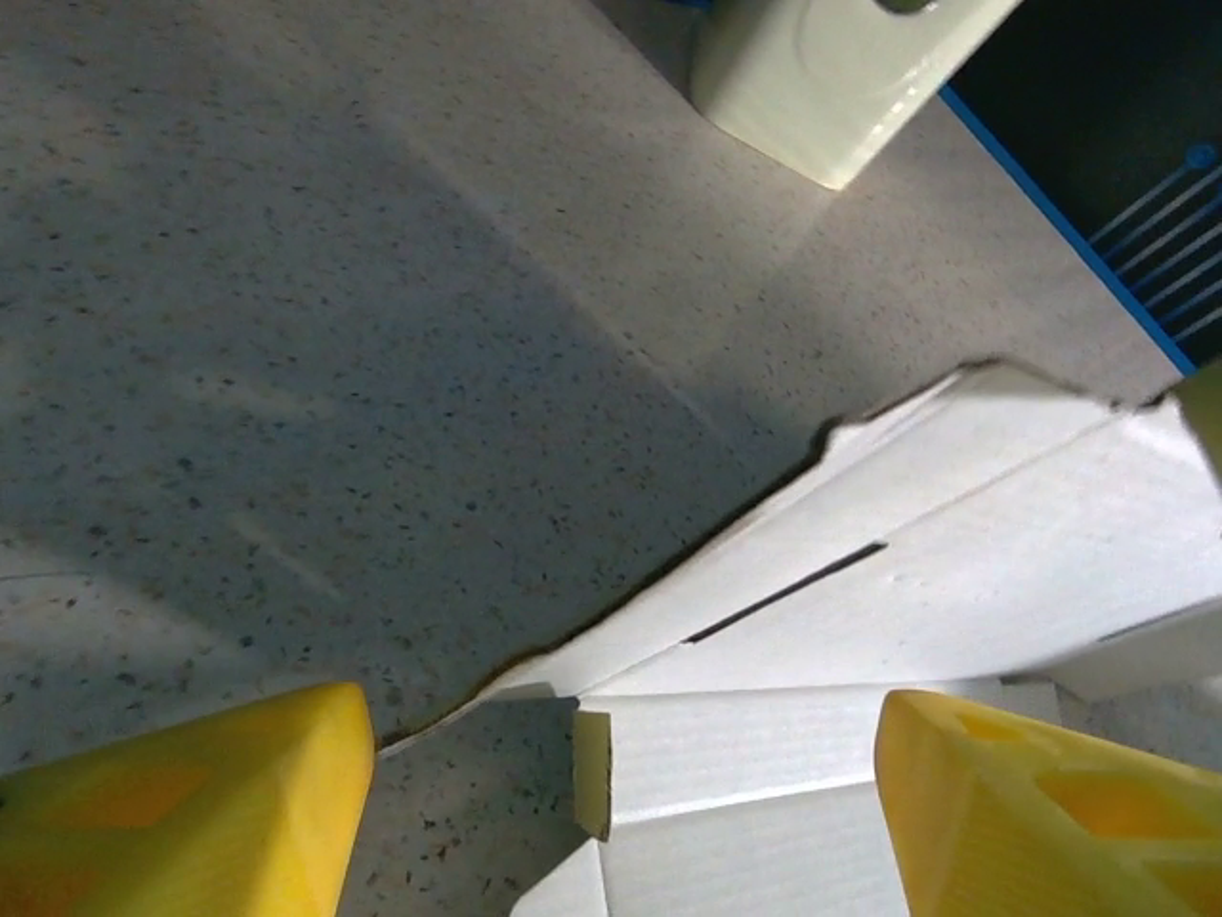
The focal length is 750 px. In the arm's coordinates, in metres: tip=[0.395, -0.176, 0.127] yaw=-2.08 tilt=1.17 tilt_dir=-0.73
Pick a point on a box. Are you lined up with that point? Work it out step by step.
Box: pixel (955, 554)
Going straight down, the gripper lands at: (407, 858)
Error right in the picture ≈ 0.066 m
Error up in the picture ≈ 0.039 m
Picture right, in the arm's axes = (cos(yaw), sin(yaw)) = (cos(-2.08), sin(-2.08)) = (-0.487, -0.873)
Picture up, in the arm's axes = (-sin(yaw), cos(yaw)) = (0.873, -0.487)
Move = error right × picture right + error up × picture up = 0.066 × (-0.487, -0.873) + 0.039 × (0.873, -0.487) = (0.002, -0.077) m
Goal = tip + move = (0.395, -0.176) + (0.002, -0.077) = (0.397, -0.253) m
Distance to move = √(0.002² + (-0.077)²) = 0.077 m
Lined up (within 0.02 m)? 0.077 ≥ 0.02, so no
